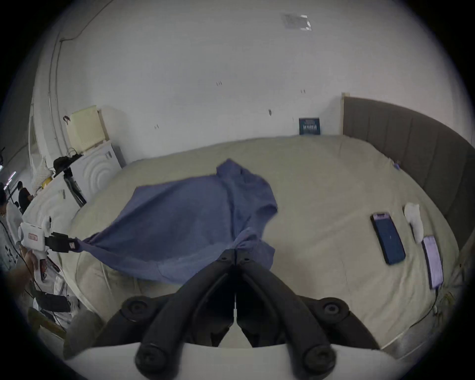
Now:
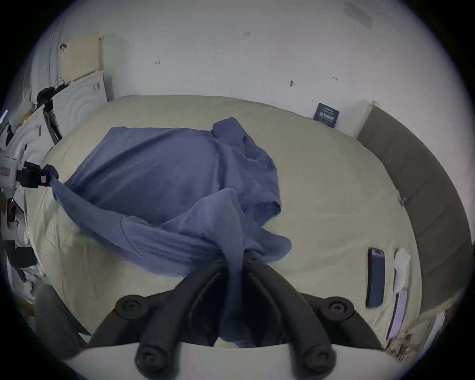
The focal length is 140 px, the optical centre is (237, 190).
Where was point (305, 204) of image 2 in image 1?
[299, 201]
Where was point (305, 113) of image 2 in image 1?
[290, 132]
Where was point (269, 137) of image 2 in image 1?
[262, 164]
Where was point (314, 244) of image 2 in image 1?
[313, 226]
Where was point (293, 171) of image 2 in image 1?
[285, 182]
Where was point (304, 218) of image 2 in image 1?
[300, 211]
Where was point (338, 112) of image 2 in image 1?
[317, 119]
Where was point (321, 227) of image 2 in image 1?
[316, 213]
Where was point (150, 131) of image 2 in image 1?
[171, 184]
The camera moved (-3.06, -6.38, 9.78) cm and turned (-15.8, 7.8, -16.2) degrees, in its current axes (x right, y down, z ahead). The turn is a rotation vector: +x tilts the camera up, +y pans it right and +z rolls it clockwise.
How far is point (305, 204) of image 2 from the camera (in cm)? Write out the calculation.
Match in image 1: (299, 201)
Lens distortion: too large to triangulate
Estimated depth ≈ 28.4 cm
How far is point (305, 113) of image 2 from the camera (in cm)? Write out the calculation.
Match in image 1: (290, 132)
Lens distortion: too large to triangulate
Estimated depth ≈ 80.6 cm
